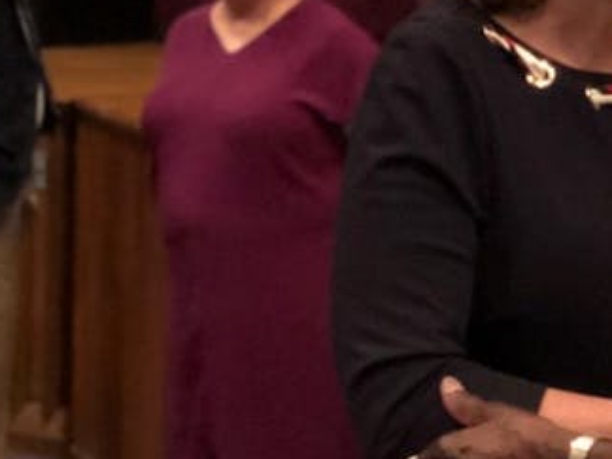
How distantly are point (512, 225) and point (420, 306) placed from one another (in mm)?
99

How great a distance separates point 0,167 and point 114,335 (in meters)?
1.83

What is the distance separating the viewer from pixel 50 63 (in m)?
6.91

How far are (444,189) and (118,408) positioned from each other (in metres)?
3.55

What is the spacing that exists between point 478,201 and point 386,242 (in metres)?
0.08

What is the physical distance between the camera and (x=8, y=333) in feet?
11.9

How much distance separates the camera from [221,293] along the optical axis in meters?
4.03

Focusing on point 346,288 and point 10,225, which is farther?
point 10,225

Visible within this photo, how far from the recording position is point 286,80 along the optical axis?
3933 mm

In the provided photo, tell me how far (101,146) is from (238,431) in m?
1.46

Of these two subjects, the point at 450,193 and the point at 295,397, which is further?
the point at 295,397

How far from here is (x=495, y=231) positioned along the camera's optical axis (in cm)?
189

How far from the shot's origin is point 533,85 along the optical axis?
1941 mm

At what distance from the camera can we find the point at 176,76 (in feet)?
13.5

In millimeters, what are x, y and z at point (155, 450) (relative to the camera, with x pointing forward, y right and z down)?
(5135, -296, 436)

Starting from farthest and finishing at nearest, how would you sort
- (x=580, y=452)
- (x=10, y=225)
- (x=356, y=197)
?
(x=10, y=225) > (x=356, y=197) > (x=580, y=452)

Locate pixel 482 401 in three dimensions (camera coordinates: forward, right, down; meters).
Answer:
(1.79, 0.12, 0.12)

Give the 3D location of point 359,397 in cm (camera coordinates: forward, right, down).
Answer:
(189, 4, 12)

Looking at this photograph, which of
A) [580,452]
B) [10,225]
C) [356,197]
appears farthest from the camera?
[10,225]

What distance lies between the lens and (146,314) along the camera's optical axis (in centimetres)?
511

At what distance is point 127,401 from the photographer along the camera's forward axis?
17.4 ft

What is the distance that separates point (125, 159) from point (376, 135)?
132 inches

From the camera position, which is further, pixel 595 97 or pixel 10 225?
pixel 10 225
